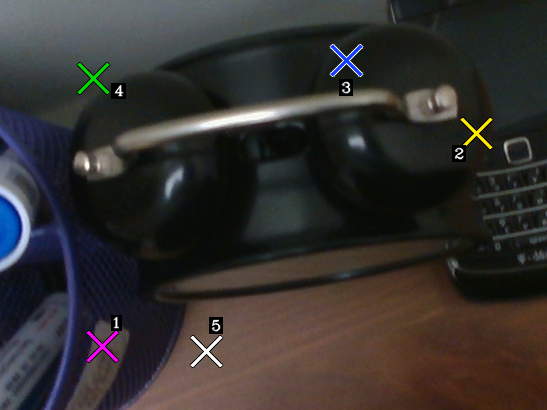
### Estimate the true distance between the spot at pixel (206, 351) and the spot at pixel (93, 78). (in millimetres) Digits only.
100

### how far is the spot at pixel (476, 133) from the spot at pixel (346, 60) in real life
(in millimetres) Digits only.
30

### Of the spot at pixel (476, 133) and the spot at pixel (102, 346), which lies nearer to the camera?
spot at pixel (476, 133)

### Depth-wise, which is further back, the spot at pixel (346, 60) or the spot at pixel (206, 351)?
spot at pixel (206, 351)

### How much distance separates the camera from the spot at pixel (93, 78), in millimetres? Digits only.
290

